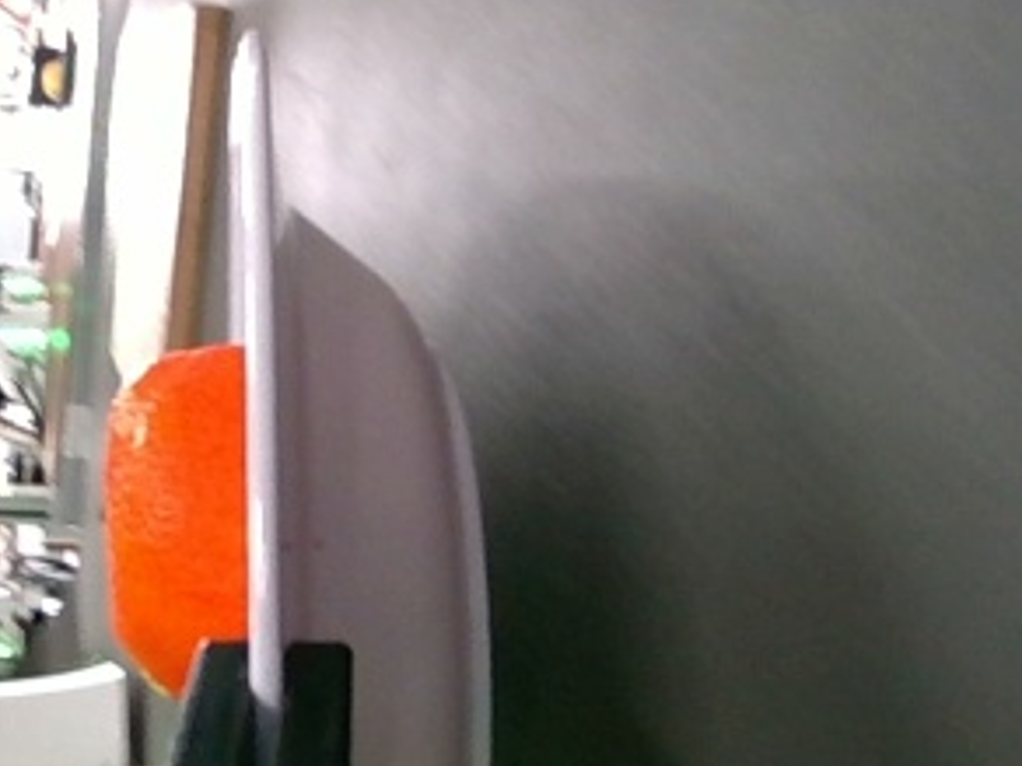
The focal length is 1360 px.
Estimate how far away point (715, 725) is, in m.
0.18
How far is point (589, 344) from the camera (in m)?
0.23
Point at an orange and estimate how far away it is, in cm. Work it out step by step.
Pixel: (180, 512)
Opposite edges: (175, 351), (175, 697)
Size in pixels = 697 - 351 = 346 px
True size ≈ 5.6 cm
Distance = focal length × true size / size in pixels = 1360 × 5.6 / 346 = 22.0 cm
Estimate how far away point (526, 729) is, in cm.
24.0
